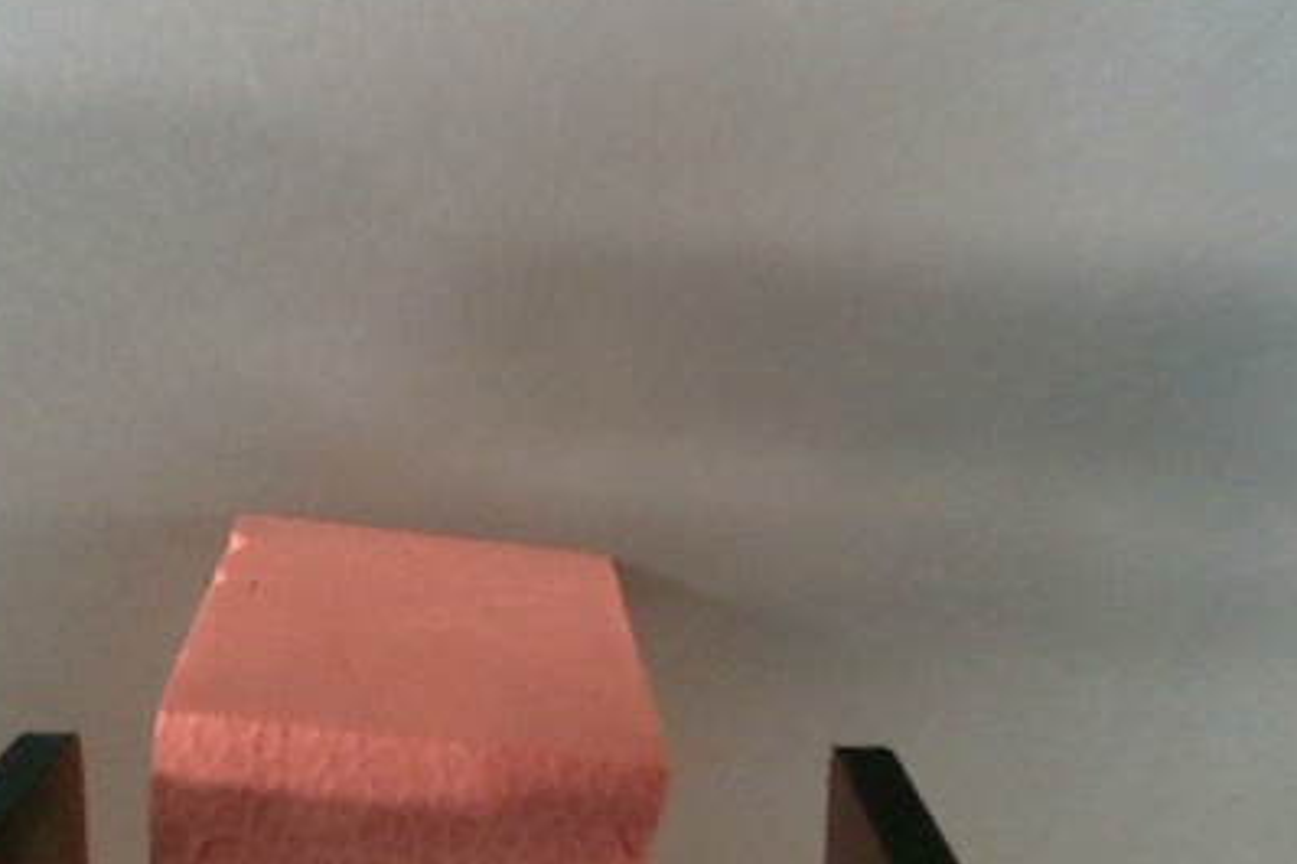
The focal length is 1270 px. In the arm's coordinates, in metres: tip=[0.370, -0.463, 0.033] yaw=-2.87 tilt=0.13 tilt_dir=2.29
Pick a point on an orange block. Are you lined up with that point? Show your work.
Orange block: pixel (408, 823)
Spot straight below the gripper: (458, 811)
Error right in the picture ≈ -0.005 m
Error up in the picture ≈ 0.012 m
Picture right, in the arm's axes = (cos(yaw), sin(yaw)) = (cos(-2.87), sin(-2.87)) = (-0.963, -0.268)
Picture up, in the arm's axes = (-sin(yaw), cos(yaw)) = (0.268, -0.963)
Move = error right × picture right + error up × picture up = -0.005 × (-0.963, -0.268) + 0.012 × (0.268, -0.963) = (0.008, -0.010) m
New position = tip + move = (0.370, -0.463) + (0.008, -0.010) = (0.378, -0.473) m
Length of the move = √(0.008² + (-0.010)²) = 0.013 m
Lined up (within 0.02 m)? 0.013 < 0.02, so yes
